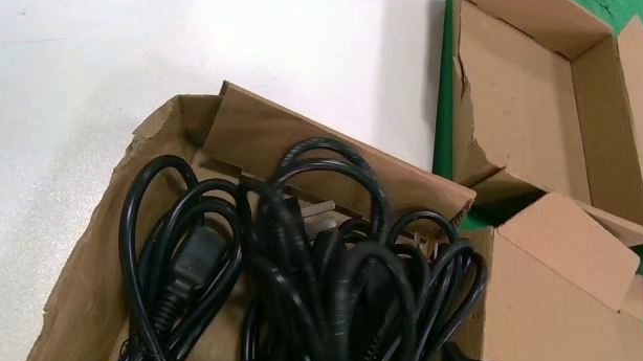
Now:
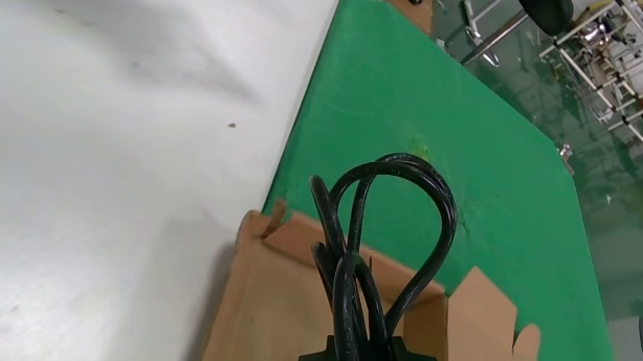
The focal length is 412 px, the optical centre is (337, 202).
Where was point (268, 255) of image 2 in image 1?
[464, 5]
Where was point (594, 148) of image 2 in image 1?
out of view
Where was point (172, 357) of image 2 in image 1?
[418, 64]
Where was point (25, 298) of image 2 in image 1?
[323, 14]
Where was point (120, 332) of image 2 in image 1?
[383, 43]
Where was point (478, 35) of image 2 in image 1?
out of view
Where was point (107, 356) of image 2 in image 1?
[379, 56]
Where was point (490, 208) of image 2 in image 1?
out of view
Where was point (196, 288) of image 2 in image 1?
[420, 24]
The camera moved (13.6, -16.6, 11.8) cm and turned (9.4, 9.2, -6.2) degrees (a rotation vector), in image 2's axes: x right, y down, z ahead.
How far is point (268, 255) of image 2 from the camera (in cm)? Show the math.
In image 1: (464, 5)
Lens distortion: small
With the camera's turn undone = (464, 5) rotated by (-9.4, -9.2, 6.2) degrees = (404, 98)
Shift in y = 98 - 255 = -157 px
Pixels from centre = 98 - 202 = -104 px
Depth = (focal length · move down - pixels from centre · move ahead) / shift = (412 · (-16.6) - (-104) · 11.8) / (-157) = (-6839.2 - (-1227.2)) / (-157) = -5612 / (-157) = 35.7 cm
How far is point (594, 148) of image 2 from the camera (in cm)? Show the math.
In image 1: out of view, so can't triangulate
Depth ≈ 376.7 cm
